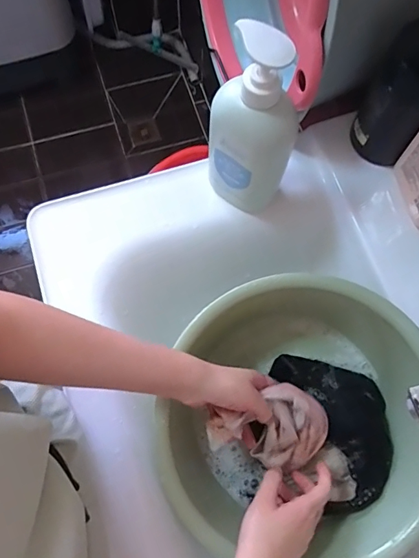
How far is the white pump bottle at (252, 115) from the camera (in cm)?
43.7
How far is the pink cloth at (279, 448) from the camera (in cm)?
47.7
